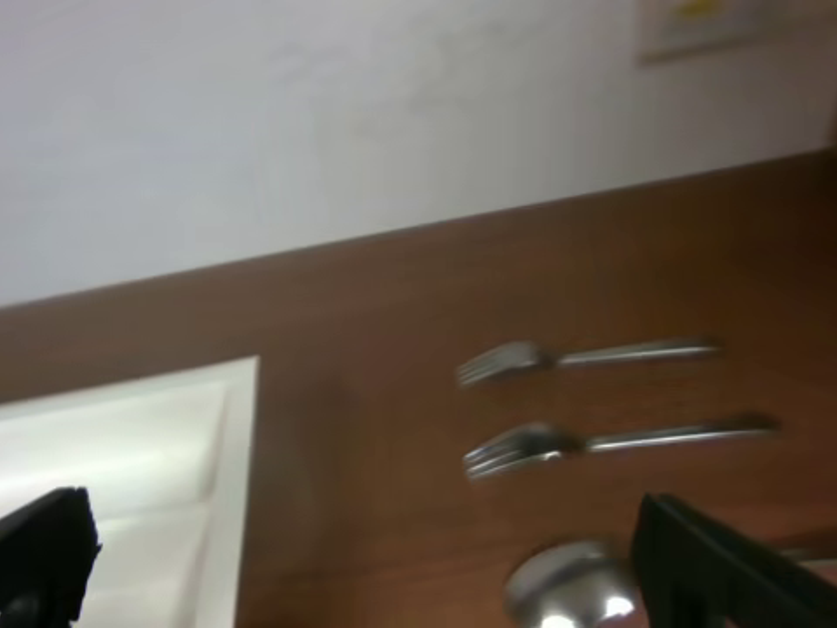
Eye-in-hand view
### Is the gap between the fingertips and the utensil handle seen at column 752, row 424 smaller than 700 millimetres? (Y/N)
Y

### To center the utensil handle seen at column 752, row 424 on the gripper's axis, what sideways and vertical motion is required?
right: 235 millimetres / down: 130 millimetres

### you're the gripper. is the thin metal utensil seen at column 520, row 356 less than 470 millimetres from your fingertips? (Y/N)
Y

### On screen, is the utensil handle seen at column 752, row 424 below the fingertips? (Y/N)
N

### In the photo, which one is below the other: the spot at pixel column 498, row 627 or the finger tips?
the spot at pixel column 498, row 627

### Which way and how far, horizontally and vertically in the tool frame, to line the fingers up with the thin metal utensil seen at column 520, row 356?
right: 119 millimetres / down: 134 millimetres

